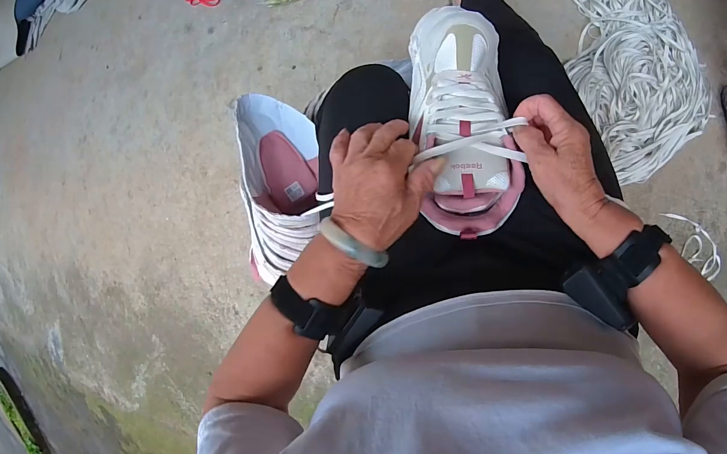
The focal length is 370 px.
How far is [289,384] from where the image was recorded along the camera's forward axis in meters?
0.301

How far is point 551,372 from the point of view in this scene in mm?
193

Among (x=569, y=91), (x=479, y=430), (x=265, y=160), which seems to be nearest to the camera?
(x=479, y=430)

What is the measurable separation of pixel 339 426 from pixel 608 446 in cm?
15.6

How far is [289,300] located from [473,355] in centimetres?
15.4

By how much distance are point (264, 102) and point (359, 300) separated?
0.392 m

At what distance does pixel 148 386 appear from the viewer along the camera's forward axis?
118.2 cm

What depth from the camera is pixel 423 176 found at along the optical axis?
314 millimetres

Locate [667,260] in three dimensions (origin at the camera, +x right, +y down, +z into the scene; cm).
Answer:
(23.6, 2.1, 21.5)

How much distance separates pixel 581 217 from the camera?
0.260 meters

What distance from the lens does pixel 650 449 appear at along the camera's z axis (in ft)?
0.406

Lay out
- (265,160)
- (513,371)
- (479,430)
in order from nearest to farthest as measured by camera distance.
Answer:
(479,430) < (513,371) < (265,160)

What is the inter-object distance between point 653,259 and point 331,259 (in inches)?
10.25

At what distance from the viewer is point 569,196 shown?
0.858 ft

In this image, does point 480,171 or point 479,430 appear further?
point 480,171

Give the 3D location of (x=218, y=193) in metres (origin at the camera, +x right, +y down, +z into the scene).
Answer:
(-0.385, -0.092, 0.919)

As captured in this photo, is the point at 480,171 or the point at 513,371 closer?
the point at 513,371

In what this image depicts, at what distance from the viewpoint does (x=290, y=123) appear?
1.941ft

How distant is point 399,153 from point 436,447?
22.4cm

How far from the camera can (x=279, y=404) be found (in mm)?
296

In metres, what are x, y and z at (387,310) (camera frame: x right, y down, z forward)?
(0.022, 0.077, 0.336)

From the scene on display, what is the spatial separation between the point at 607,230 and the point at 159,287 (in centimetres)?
118.6

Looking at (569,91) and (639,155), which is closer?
(569,91)
